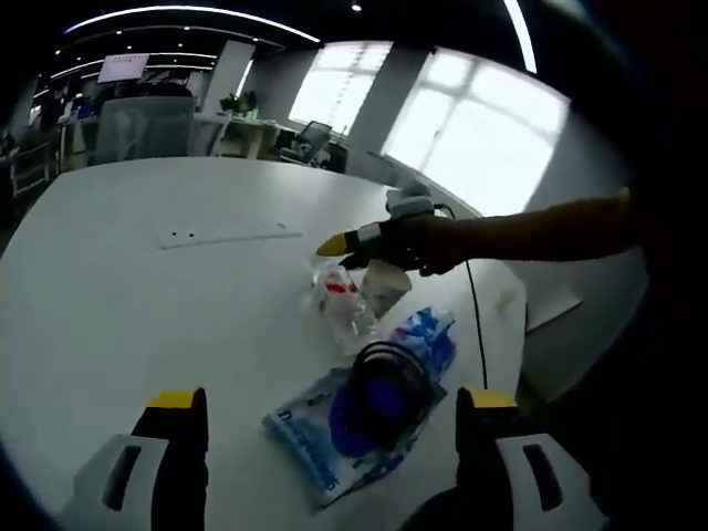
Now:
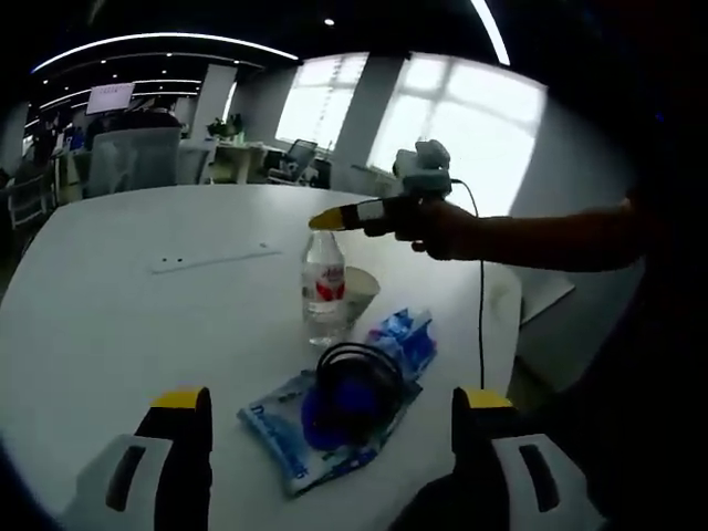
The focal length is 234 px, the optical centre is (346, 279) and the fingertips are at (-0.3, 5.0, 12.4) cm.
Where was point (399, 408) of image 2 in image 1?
[426, 412]
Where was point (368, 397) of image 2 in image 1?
[397, 401]
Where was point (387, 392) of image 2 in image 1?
[416, 395]
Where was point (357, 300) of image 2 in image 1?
[386, 294]
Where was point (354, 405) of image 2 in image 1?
[384, 408]
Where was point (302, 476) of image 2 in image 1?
[333, 486]
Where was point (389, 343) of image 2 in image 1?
[418, 343]
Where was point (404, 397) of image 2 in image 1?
[431, 401]
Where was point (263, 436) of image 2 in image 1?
[293, 444]
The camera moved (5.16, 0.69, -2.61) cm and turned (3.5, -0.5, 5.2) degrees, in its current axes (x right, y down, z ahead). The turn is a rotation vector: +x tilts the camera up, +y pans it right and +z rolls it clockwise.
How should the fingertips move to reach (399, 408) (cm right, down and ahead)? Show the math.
Same point in image 1: (426, 412)
Lens distortion: too large to triangulate
Estimated depth ≈ 27.1 cm
Right of the camera ≈ 7.0 cm
Down from the camera ≈ 17.2 cm
From the fingertips = (right, down, depth) - fingertips = (7.0, 17.2, 27.1) - (-0.3, 5.0, 12.4) = (7.3, 12.2, 14.7) cm
Between the fingers? no
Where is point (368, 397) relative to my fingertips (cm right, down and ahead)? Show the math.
Same point in image 1: (397, 401)
Lens distortion: too large to triangulate
Estimated depth ≈ 27.6 cm
Right of the camera ≈ 2.9 cm
Down from the camera ≈ 15.4 cm
From the fingertips = (right, down, depth) - fingertips = (2.9, 15.4, 27.6) - (-0.3, 5.0, 12.4) = (3.2, 10.4, 15.2) cm
Between the fingers? no
